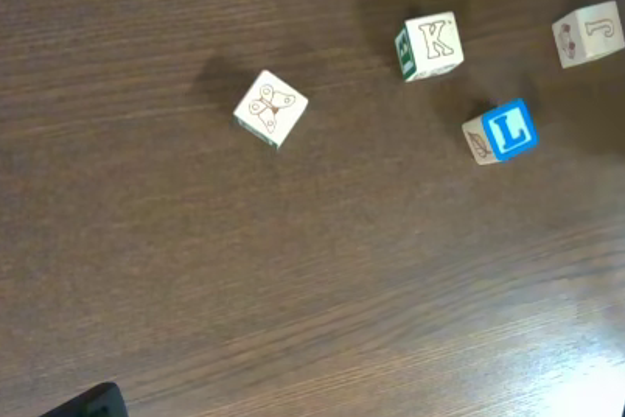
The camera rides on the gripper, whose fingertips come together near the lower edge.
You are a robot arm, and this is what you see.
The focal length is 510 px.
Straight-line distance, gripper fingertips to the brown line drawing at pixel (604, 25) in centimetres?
31 cm.

